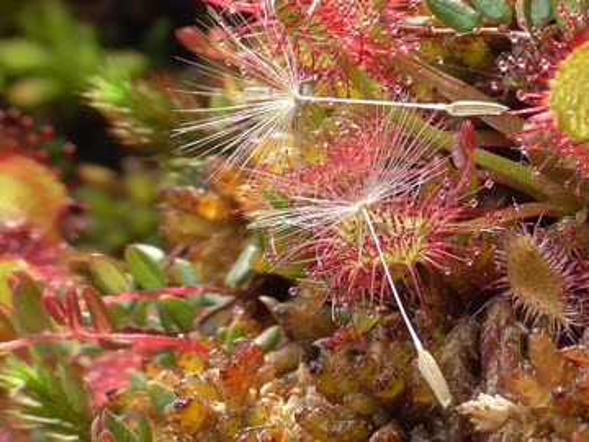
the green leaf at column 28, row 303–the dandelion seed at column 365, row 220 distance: 3 centimetres
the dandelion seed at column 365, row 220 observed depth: 9 centimetres
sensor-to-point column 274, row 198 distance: 10 centimetres
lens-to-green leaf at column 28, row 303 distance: 11 centimetres
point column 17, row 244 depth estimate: 12 centimetres
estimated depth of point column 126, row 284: 11 centimetres
